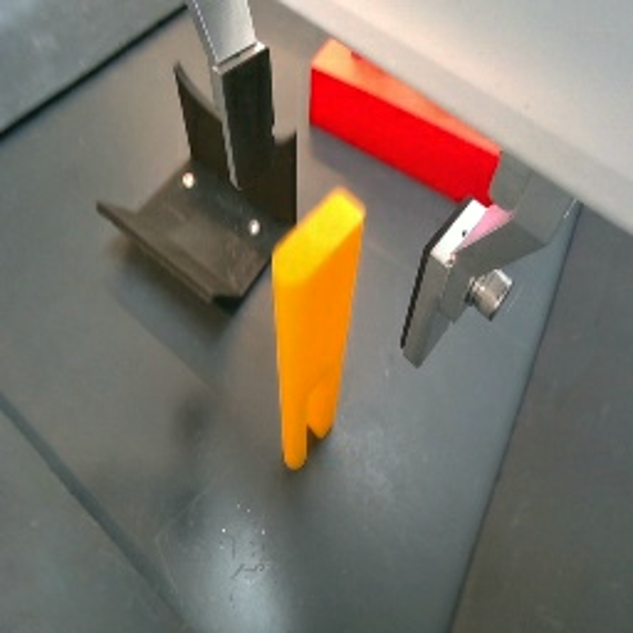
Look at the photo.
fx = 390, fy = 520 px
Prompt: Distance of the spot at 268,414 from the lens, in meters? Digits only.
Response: 0.27

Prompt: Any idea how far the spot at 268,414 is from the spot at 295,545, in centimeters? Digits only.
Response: 7

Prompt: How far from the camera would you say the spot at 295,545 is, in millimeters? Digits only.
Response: 235

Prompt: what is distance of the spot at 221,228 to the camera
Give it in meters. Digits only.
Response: 0.33

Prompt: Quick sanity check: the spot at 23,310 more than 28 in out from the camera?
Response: No.

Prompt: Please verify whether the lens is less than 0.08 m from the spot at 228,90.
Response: No.

